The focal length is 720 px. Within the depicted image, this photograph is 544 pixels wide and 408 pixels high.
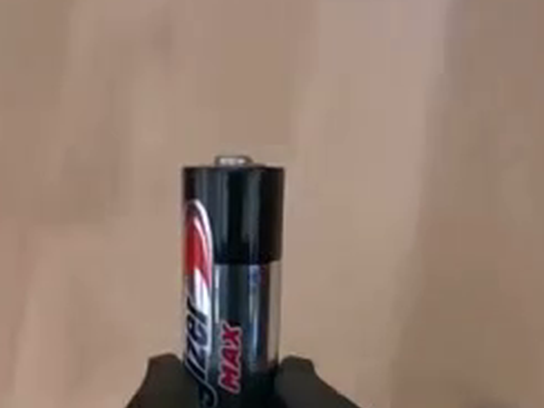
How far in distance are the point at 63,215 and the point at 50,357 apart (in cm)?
5.5

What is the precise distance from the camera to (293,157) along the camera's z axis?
26.1 centimetres

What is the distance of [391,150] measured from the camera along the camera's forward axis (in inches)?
10.09

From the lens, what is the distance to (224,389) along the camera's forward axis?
9.1cm

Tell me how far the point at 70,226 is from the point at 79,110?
0.146 ft

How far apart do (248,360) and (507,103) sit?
0.617 ft

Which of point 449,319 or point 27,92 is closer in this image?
point 449,319

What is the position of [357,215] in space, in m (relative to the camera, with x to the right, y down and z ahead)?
(0.029, 0.004, 0.255)

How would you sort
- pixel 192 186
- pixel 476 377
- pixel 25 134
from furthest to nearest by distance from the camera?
pixel 25 134 > pixel 476 377 > pixel 192 186

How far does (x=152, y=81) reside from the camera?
27.2cm

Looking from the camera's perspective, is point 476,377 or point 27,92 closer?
point 476,377

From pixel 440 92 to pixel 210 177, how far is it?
0.184 m

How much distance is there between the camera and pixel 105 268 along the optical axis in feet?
0.870

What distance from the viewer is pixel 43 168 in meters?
0.274

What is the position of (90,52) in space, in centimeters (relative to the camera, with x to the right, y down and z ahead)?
(-7.0, -5.8, 27.7)

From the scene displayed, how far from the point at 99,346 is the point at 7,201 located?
0.223 feet

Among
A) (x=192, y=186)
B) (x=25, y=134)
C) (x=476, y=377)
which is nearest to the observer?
(x=192, y=186)

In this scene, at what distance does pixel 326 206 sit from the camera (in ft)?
0.843

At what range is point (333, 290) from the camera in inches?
9.95

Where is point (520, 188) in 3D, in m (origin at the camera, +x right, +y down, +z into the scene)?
(0.080, -0.004, 0.249)

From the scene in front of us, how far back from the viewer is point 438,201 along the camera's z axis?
25.2 cm

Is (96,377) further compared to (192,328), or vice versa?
(96,377)

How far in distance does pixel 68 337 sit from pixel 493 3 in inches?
7.49
